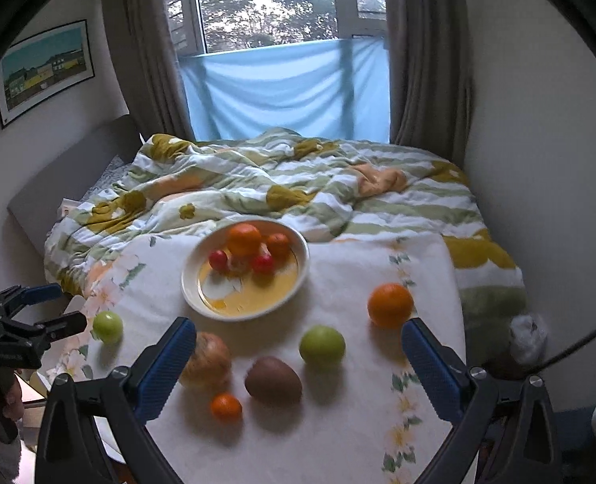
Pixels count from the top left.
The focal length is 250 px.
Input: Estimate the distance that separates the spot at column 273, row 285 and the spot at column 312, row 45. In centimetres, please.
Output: 140.8 centimetres.
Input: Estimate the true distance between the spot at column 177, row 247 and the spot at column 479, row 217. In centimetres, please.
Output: 89.8 centimetres.
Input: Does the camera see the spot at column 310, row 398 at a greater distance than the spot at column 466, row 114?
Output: No.
